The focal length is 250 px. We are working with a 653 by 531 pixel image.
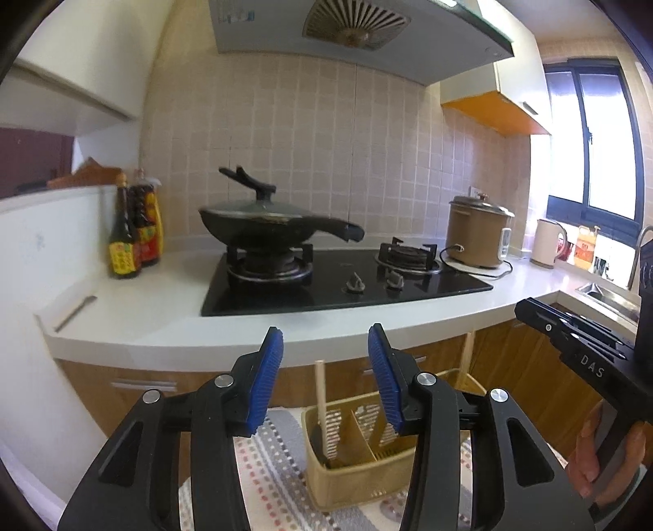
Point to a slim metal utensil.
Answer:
[76,313]

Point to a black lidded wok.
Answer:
(265, 225)

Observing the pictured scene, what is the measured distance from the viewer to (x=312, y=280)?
1.918ft

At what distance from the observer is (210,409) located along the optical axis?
0.063m

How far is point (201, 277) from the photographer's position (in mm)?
567

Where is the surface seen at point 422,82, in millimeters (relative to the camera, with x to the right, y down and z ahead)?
(423, -828, 817)

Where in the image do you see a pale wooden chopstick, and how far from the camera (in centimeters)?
[323, 404], 19.8 centimeters

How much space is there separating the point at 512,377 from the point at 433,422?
1.050 m

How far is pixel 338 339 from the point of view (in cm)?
37.8

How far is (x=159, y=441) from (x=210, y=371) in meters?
0.331

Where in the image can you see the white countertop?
(163,311)

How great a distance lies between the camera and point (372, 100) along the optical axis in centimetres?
81.6

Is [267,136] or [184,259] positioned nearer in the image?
[184,259]

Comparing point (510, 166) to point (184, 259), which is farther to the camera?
point (510, 166)

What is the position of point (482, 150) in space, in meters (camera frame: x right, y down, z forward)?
(0.821, -0.629, 1.022)

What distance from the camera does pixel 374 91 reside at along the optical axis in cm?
80.4

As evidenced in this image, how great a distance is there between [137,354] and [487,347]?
78.9 cm

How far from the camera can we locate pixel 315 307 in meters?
0.457

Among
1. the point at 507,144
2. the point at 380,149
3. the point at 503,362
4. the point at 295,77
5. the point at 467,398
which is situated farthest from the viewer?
the point at 507,144

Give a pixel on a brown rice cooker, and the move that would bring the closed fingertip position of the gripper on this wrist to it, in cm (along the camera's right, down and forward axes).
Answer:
[478, 233], offset (54.0, -16.8, 63.9)

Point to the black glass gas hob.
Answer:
[347, 286]

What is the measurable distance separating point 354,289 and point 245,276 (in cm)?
25.3

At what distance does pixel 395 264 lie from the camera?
2.320 ft
